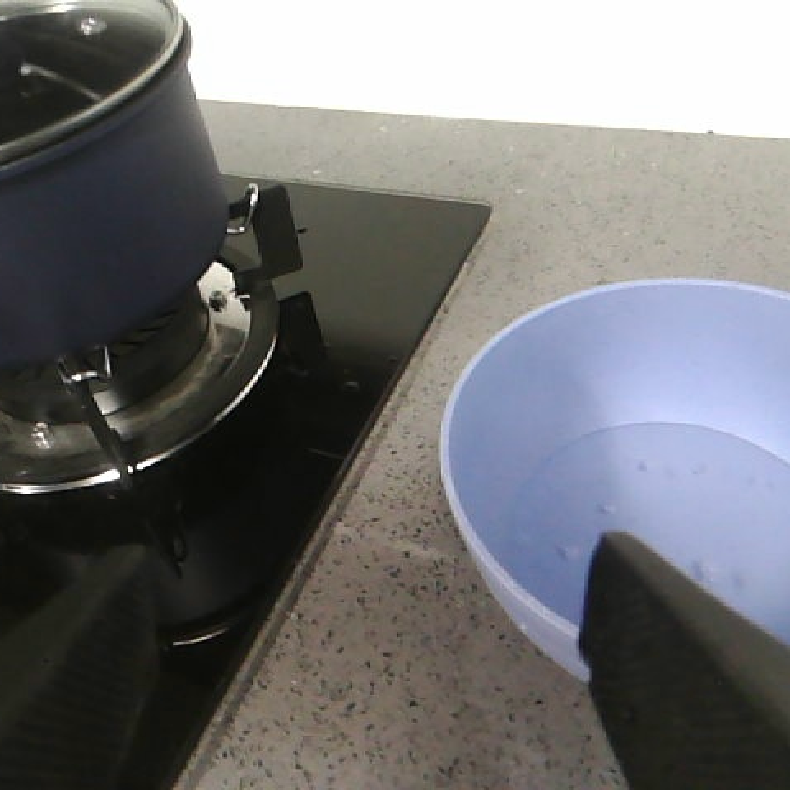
<question>Are the gripper and the pot near [35, 201] aligned to within 51 mm? Reply YES or NO.</question>
<answer>NO</answer>
<question>Which way is the light blue bowl near [708, 418] from the gripper, left or right?</question>
<answer>right</answer>
<question>Along the approach direction, how far must the gripper still advance to reach the pot near [35, 201]? A rough figure will do.</question>
<answer>approximately 171 mm</answer>
<question>please estimate depth for the light blue bowl near [708, 418]
A rough figure will do.</question>
<answer>approximately 301 mm</answer>
